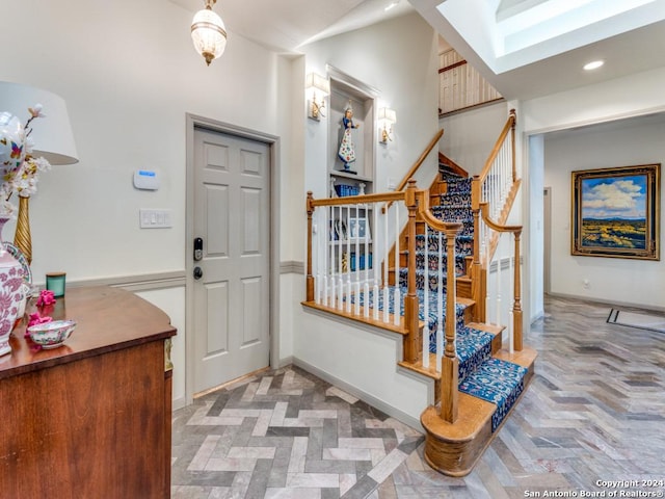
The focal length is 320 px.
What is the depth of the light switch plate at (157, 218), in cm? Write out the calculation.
Endpoints: (139, 218), (172, 218)
Physical span ≈ 21.9 cm
Apparent span = 172 - 139 = 33 px
Distance = focal length · physical span / apparent span = 320 · 21.9 / 33 = 212.4 cm
